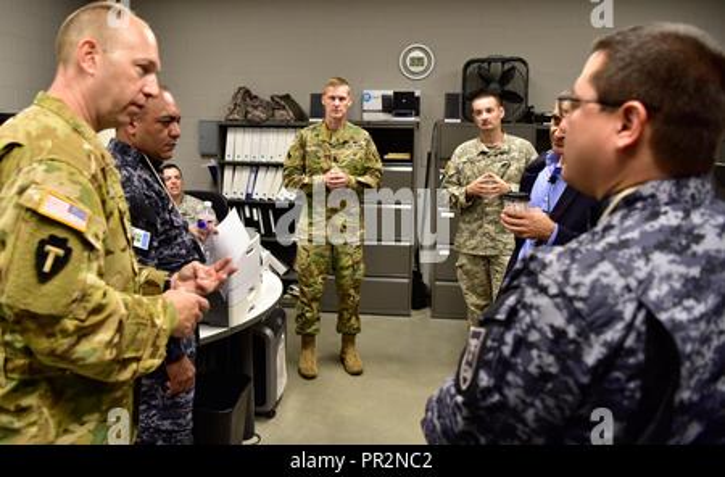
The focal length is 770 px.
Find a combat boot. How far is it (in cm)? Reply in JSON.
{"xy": [308, 358], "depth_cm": 425.9}
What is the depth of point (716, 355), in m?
1.80
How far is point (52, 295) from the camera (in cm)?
194.1
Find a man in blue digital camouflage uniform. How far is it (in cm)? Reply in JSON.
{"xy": [160, 253], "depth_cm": 265.9}
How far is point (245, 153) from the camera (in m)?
5.45
